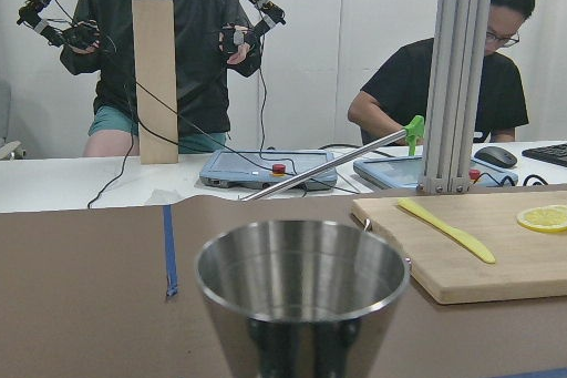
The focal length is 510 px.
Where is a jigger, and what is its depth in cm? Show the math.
Pixel: (294, 354)
Opposite edges: (214, 324), (387, 324)
Size in pixels = 387 - 214 = 173 px
Physical size: about 6.7 cm
Depth = focal length * physical size / size in pixels = 510 * 6.7 / 173 = 19.8 cm
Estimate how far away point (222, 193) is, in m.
1.072
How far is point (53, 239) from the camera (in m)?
0.580
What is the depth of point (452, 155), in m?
0.720
